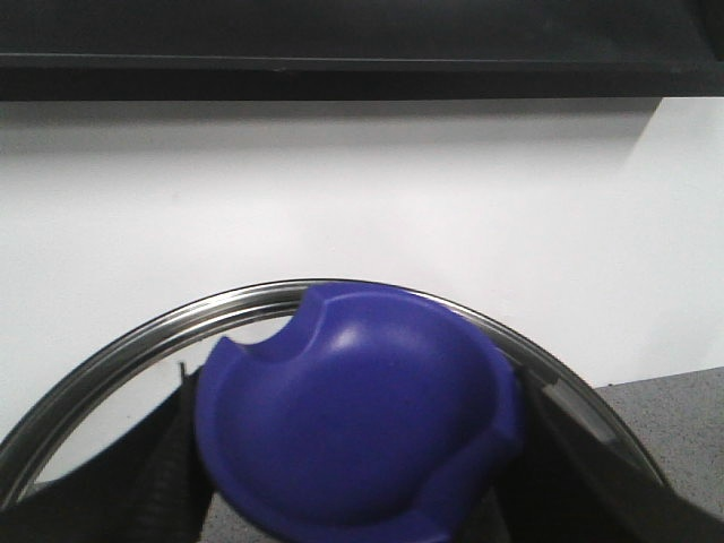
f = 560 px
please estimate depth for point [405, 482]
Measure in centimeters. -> 9.7
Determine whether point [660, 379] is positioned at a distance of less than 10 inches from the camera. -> no
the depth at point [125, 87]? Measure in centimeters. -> 26.7
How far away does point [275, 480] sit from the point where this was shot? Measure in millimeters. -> 94
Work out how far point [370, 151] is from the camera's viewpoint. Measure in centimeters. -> 39.1
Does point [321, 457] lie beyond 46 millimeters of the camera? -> yes
